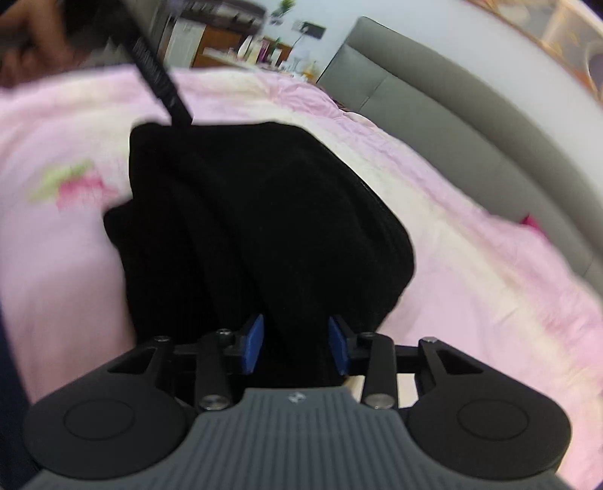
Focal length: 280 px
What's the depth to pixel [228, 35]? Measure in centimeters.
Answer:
136.1cm.
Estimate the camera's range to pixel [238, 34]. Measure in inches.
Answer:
55.3in.
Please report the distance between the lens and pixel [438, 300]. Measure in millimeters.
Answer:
381mm.
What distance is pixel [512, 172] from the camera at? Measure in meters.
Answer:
0.817m.
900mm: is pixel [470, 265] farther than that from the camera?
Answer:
No.
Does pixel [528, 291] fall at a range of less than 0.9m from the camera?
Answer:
Yes.
